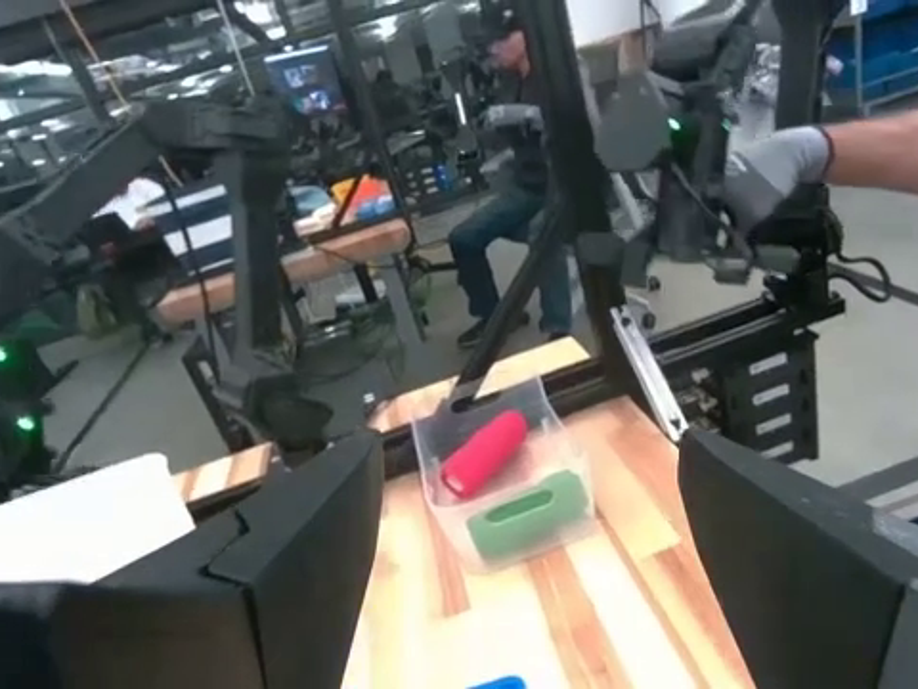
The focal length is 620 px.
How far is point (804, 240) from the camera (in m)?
0.71
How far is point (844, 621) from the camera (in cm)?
6.6
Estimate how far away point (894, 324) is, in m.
2.22
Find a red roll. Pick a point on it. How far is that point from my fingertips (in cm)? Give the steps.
Where the fingertips would meet: pixel (541, 458), depth: about 11.0 cm
Red roll: pixel (486, 452), depth: about 62.5 cm
Ahead = object depth - fingertip depth = 62.5 - 11.0 = 51.5 cm
Right of the fingertips: about -0.8 cm
Down from the fingertips: about 8.4 cm
Straight-line distance = sqrt(ahead^2 + right^2 + down^2) = sqrt(51.5^2 + (-0.8)^2 + 8.4^2) = 52.2 cm
